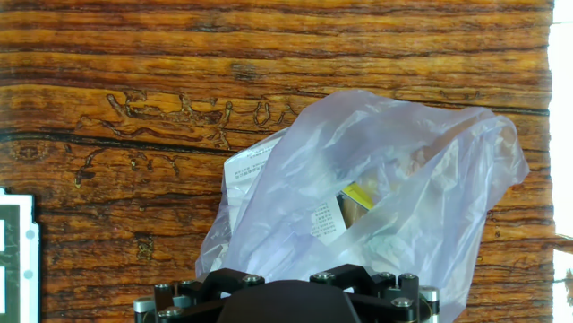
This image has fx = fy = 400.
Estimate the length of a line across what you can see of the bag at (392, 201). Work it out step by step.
Real span: about 24.6 cm
Endpoints: (225, 170), (485, 219)
Apparent span = sqrt((485 - 225)^2 + (219 - 170)^2) = 265 px
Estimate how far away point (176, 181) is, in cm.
43.9
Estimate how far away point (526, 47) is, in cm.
44.1
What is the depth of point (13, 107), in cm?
43.4
